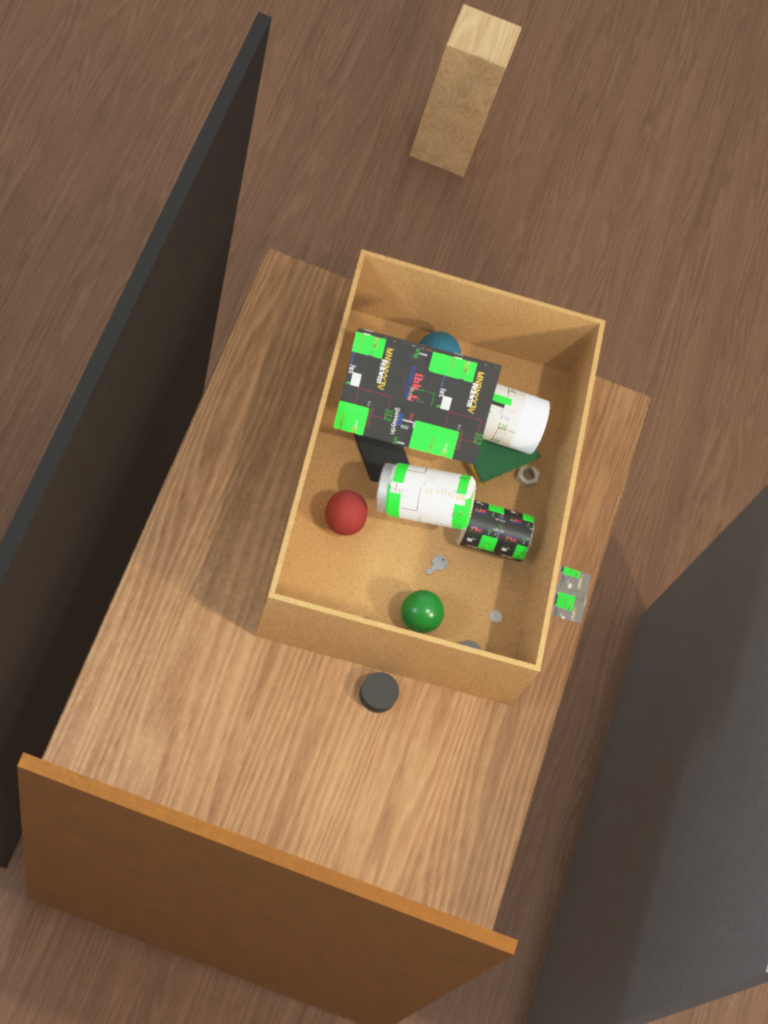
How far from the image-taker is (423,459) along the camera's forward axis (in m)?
2.625

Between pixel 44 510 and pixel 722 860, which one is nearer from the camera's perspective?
pixel 44 510

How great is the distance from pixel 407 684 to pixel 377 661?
6.6cm

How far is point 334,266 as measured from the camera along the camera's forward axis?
3715mm

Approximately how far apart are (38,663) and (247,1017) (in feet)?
3.191

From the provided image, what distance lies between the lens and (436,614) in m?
2.459

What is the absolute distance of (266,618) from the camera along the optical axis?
2383mm

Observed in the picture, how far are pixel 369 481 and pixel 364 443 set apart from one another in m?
0.063

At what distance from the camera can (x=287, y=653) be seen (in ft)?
8.065

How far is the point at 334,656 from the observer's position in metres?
2.463

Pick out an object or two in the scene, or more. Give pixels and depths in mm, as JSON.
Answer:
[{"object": "jar", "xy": [426, 495], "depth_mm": 2452}, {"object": "nut", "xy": [527, 470], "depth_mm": 2642}]

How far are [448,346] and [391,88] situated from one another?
1.510 meters

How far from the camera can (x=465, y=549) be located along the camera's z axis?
2.576 m

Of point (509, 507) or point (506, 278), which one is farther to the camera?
point (506, 278)

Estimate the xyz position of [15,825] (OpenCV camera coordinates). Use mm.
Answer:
(-657, 559, 2934)

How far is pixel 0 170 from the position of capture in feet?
11.989

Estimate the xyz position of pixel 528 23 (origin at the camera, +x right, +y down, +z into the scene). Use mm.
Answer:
(360, -1217, 4098)

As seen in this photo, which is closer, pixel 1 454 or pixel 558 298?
pixel 1 454
